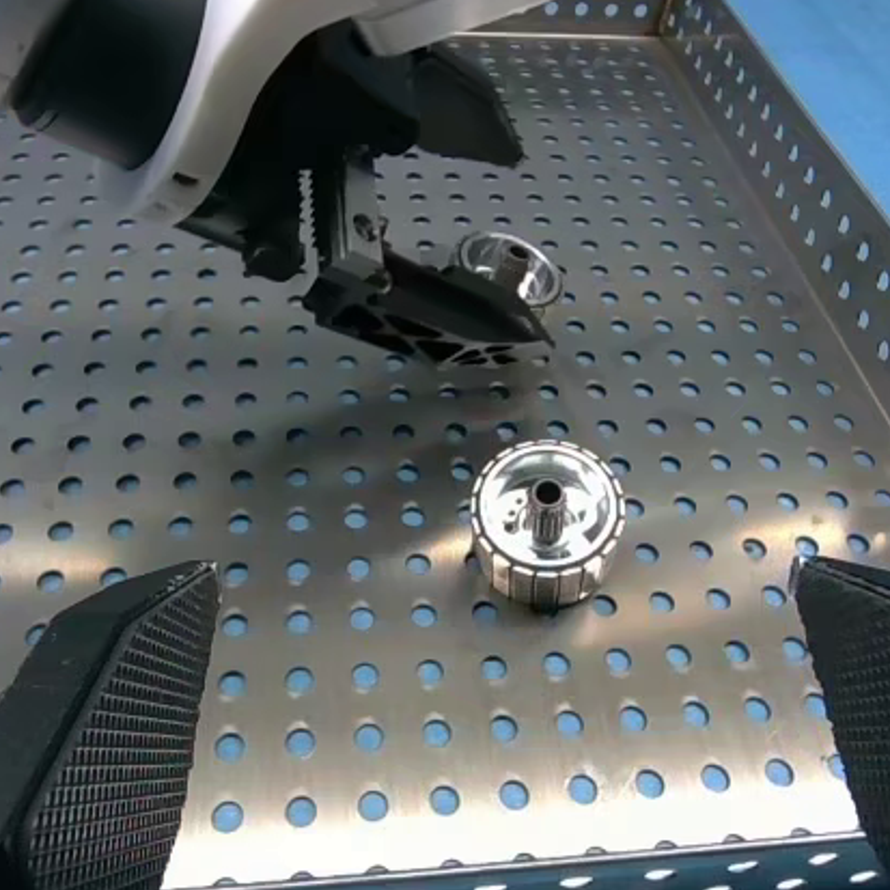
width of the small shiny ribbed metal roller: 38 mm
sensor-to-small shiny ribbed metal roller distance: 215 mm
